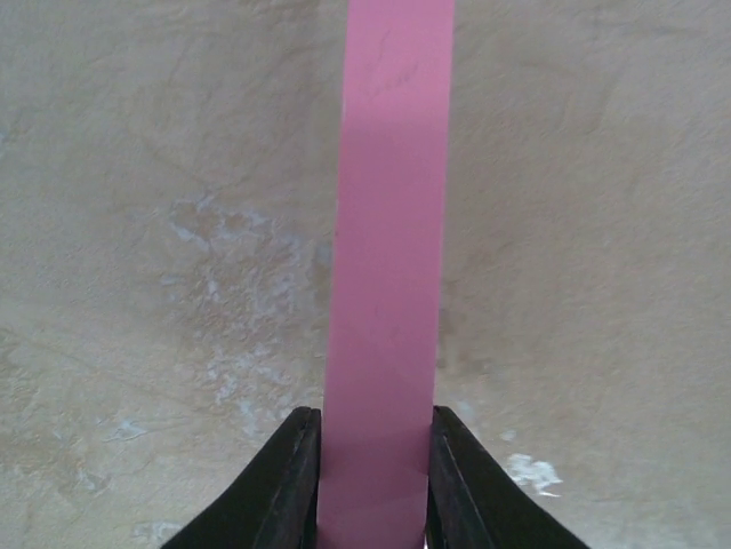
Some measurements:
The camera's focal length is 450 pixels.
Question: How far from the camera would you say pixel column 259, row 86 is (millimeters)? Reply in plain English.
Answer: The range from the camera to pixel column 259, row 86 is 140 millimeters.

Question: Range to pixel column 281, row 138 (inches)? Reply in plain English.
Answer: Looking through the camera, pixel column 281, row 138 is about 5.5 inches away.

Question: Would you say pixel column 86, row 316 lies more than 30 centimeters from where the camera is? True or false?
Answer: false

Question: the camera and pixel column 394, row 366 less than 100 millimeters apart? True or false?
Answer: true

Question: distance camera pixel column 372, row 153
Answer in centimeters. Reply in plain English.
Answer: Pixel column 372, row 153 appears at a camera distance of 8.4 centimeters.

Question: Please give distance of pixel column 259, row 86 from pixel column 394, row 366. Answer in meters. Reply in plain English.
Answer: The segment joining pixel column 259, row 86 and pixel column 394, row 366 has a length of 0.102 meters.

